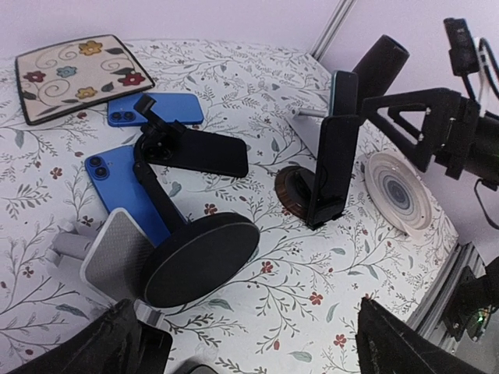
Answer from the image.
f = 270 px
[INFO] the blue phone at (x=110, y=169) offset left or right of the jaws: 162 millimeters left
[INFO] fingertip advance needed to reach the blue phone at (x=110, y=169): 201 millimeters
